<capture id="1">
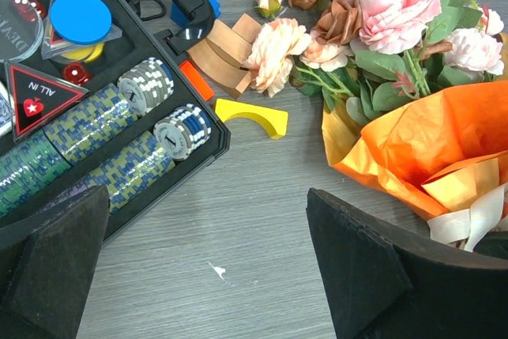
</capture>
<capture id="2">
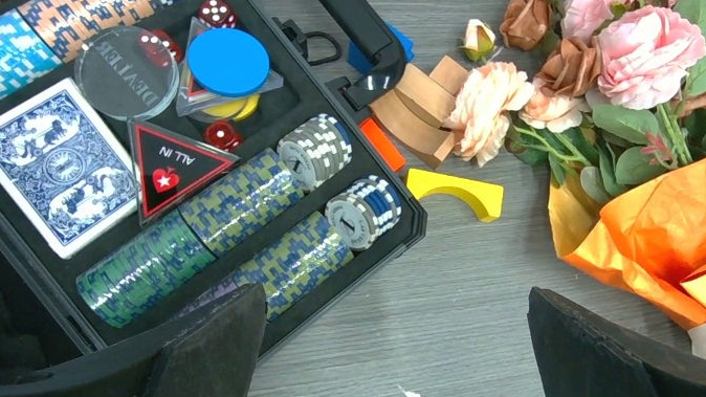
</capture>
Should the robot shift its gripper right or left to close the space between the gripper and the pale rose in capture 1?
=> Right
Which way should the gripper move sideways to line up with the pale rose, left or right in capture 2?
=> Right
